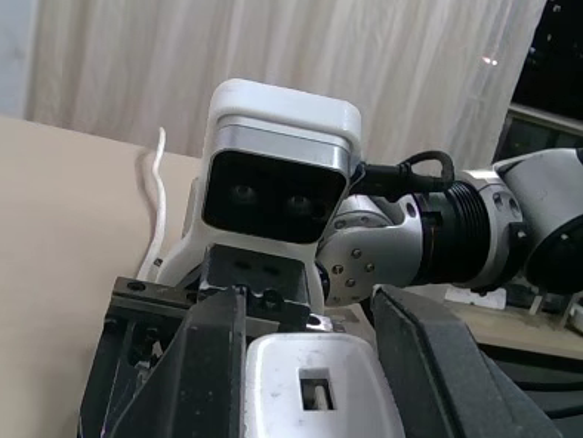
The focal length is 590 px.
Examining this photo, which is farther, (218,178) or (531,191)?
(531,191)

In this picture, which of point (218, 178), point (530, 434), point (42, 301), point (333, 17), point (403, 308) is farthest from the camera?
point (333, 17)

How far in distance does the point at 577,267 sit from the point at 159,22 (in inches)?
50.99

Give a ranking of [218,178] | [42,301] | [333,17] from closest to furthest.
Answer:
[218,178], [42,301], [333,17]

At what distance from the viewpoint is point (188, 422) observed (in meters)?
0.062

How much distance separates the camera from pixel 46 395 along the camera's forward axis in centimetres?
20.8

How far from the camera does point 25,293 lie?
0.913 ft

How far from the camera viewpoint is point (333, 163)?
173mm

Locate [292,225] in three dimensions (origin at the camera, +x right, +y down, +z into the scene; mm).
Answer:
(0, 2, 192)

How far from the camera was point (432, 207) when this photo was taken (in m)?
0.301

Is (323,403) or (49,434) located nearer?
(323,403)

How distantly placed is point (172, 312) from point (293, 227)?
0.048 meters

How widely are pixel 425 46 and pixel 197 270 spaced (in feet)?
4.378

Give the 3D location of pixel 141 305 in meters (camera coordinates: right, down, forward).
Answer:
(-0.049, 0.028, 0.186)

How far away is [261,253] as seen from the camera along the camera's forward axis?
0.202 metres

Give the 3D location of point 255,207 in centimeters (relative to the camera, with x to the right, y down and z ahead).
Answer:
(-1.2, -0.3, 18.6)

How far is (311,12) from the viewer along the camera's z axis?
55.88 inches

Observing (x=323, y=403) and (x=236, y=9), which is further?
(x=236, y=9)

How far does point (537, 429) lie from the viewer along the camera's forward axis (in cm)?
6.5

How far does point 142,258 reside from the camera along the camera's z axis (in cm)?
36.5

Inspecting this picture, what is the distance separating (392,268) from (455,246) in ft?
0.109

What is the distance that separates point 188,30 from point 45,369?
130.8 centimetres
